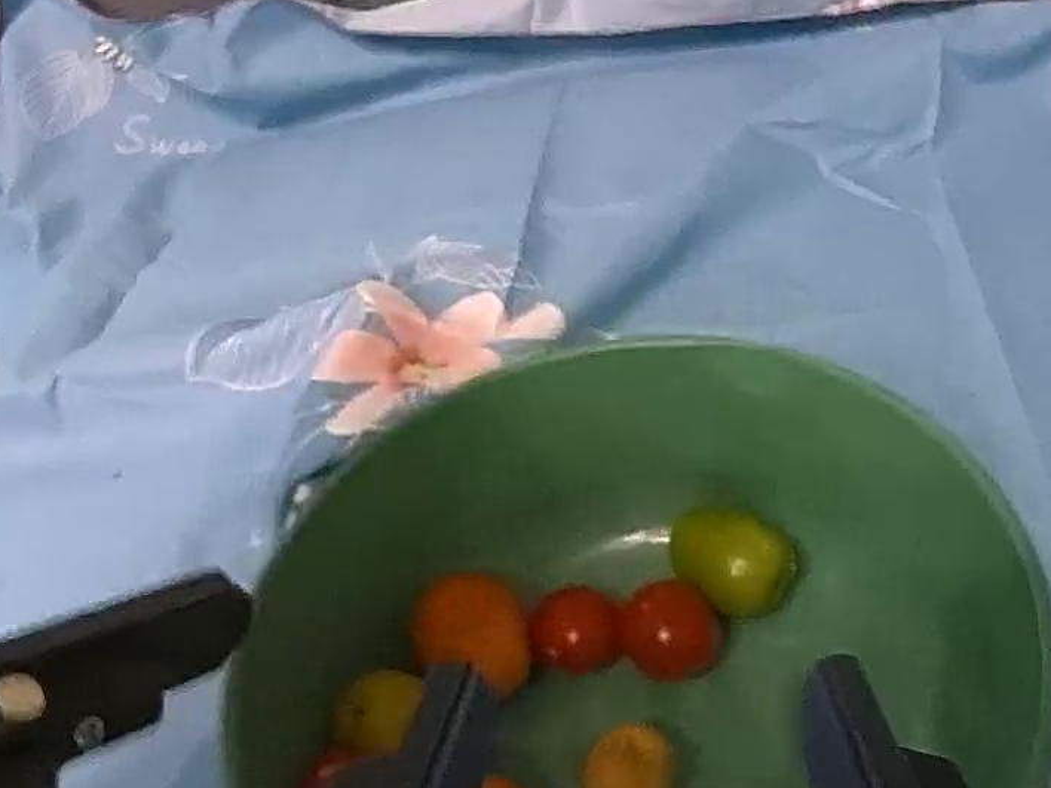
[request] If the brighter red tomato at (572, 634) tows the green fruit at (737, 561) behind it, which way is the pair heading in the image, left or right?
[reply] left
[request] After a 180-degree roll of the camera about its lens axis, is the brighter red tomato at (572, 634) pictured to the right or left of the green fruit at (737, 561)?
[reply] right
